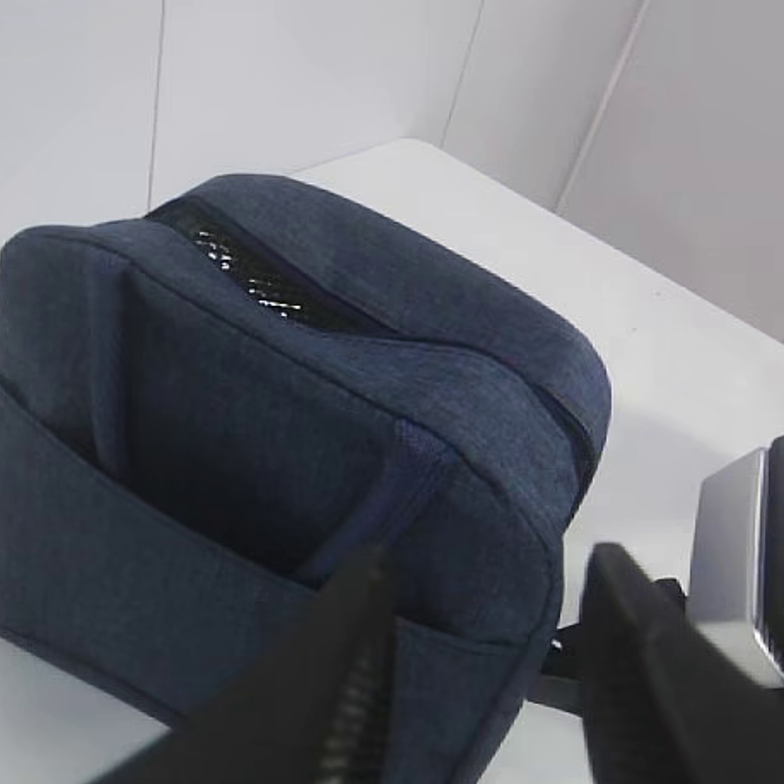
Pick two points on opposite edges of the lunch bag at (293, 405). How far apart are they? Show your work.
True size ≈ 22.4 cm
Edge pixels: (155, 716), (379, 216)
Apparent size = sqrt((379 - 155)^2 + (716 - 216)^2) = 548 px
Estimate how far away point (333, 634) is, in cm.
9.0
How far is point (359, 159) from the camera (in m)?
0.779
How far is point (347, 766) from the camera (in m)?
0.084
